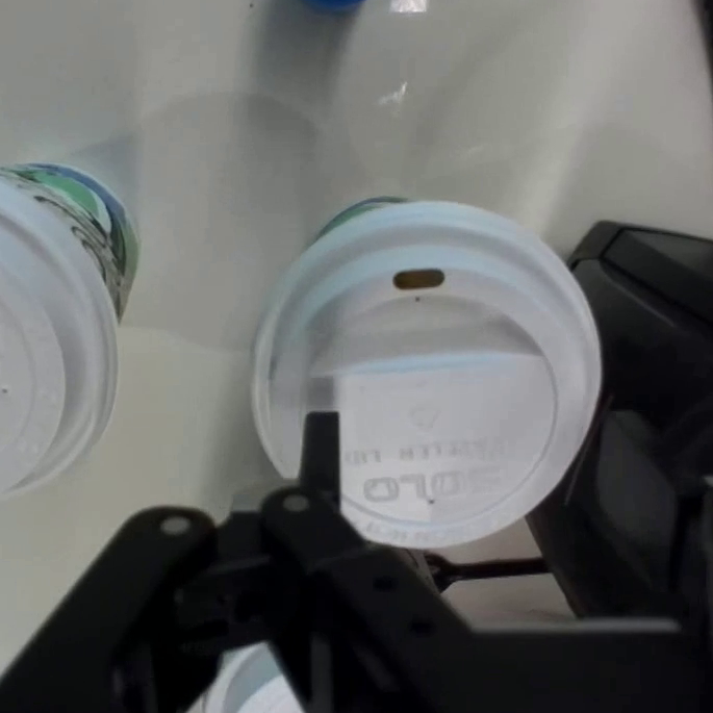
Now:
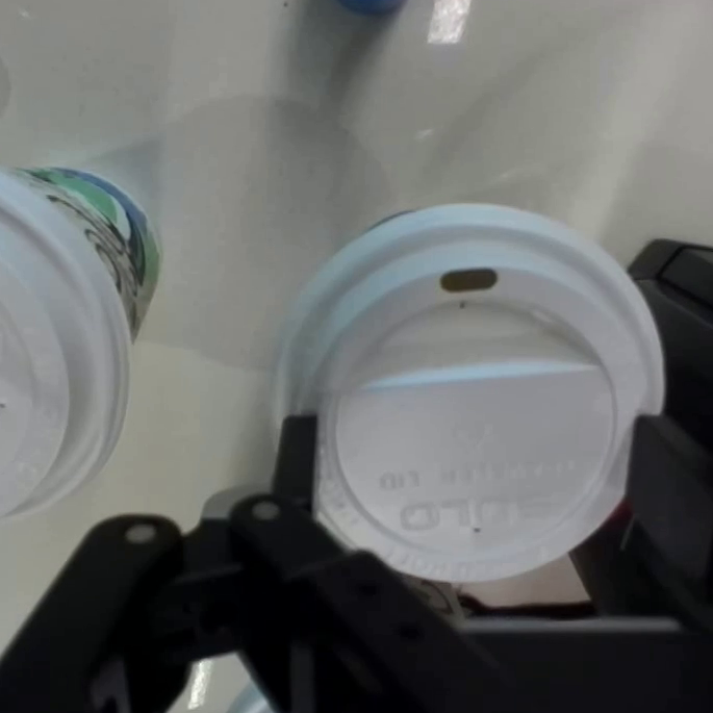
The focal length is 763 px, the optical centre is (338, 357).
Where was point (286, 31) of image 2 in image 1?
[253, 31]
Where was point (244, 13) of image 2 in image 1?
[212, 14]
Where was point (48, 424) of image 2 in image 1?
[46, 406]
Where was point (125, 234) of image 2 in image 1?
[106, 227]
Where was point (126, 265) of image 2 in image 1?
[109, 258]
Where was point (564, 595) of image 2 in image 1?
[518, 553]
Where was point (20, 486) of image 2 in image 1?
[22, 463]
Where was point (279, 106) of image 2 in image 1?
[248, 102]
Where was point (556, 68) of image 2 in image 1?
[506, 63]
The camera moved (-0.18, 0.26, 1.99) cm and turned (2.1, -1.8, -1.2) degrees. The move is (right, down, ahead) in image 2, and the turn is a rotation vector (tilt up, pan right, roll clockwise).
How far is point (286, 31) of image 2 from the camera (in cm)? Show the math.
In image 1: (253, 31)
Lens distortion: small
With the camera's turn undone = (253, 31) rotated by (-2.1, 1.8, 1.2) degrees = (285, 63)
Disparity in y = 63 - 31 = 32 px
Pixels from centre = 63 - 357 = -294 px
Depth = (focal length × move down - pixels from centre × move ahead) / disparity = (763 × 0.26 - (-294) × 1.99) / 32 = (198.38 - (-585.06)) / 32 = 783.44 / 32 = 24.5 cm
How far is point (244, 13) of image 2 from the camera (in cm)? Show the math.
In image 1: (212, 14)
Lens distortion: small
With the camera's turn undone = (212, 14) rotated by (-2.1, 1.8, 1.2) degrees = (245, 46)
Disparity in y = 46 - 13 = 33 px
Pixels from centre = 46 - 357 = -311 px
Depth = (focal length × move down - pixels from centre × move ahead) / disparity = (763 × 0.26 - (-311) × 1.99) / 33 = (198.38 - (-618.89)) / 33 = 817.27 / 33 = 24.8 cm
